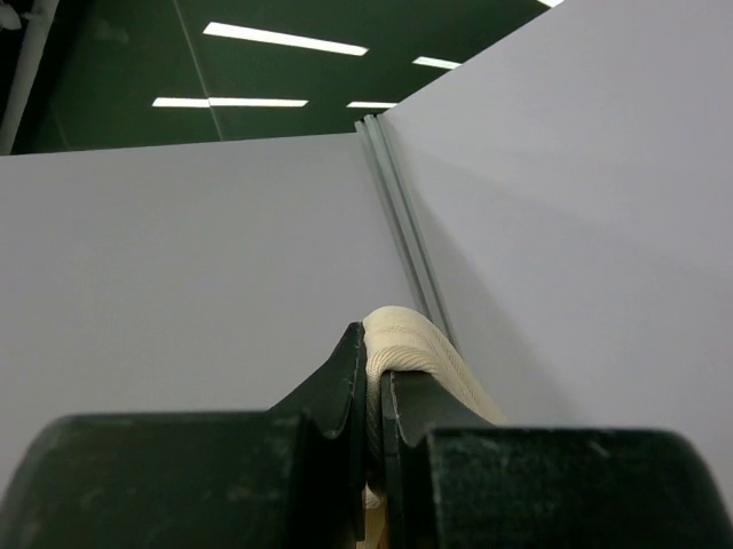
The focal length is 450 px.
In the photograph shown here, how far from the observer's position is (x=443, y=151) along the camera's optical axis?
0.60 m

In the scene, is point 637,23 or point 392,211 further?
point 392,211

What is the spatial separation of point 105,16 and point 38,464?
2232 mm

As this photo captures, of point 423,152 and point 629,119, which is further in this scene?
point 423,152

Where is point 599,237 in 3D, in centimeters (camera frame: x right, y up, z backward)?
(25.2, 4.2, -49.4)

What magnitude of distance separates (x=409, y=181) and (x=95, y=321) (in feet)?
1.43

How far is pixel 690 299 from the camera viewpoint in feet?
1.48

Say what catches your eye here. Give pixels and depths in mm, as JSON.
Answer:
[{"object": "cream trousers", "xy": [418, 344], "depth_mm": 112}]

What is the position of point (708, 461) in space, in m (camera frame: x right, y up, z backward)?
(0.370, -0.205, -0.487)

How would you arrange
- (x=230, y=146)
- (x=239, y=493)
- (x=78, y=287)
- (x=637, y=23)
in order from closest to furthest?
(x=239, y=493) → (x=78, y=287) → (x=637, y=23) → (x=230, y=146)

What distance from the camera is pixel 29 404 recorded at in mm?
343

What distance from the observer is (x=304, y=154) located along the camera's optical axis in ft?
1.92

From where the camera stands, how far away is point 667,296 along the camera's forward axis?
46.6 centimetres

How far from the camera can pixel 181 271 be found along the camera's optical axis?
44.3 centimetres

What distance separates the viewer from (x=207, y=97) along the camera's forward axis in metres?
1.54

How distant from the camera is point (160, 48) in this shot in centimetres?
161.6

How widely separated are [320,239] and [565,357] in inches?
13.58

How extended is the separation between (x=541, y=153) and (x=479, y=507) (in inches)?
21.29
